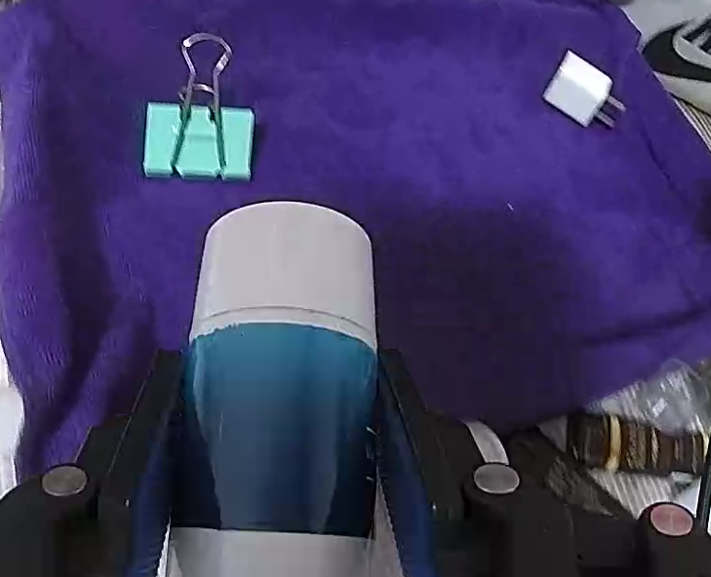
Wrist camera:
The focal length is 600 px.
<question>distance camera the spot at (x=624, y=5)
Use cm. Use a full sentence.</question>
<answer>From the lens, the spot at (x=624, y=5) is about 31.9 cm away.</answer>
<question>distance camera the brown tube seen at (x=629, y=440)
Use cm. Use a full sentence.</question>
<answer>From the lens, the brown tube seen at (x=629, y=440) is about 21.4 cm away.</answer>
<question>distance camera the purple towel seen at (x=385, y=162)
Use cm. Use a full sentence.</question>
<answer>From the lens, the purple towel seen at (x=385, y=162) is about 25.7 cm away.</answer>
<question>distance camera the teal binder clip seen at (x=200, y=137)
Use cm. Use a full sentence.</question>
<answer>From the lens, the teal binder clip seen at (x=200, y=137) is about 21.8 cm away.</answer>
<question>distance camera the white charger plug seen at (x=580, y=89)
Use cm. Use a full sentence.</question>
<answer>From the lens, the white charger plug seen at (x=580, y=89) is about 29.6 cm away.</answer>
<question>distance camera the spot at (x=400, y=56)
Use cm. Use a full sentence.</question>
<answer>From the lens, the spot at (x=400, y=56) is about 29.1 cm away.</answer>
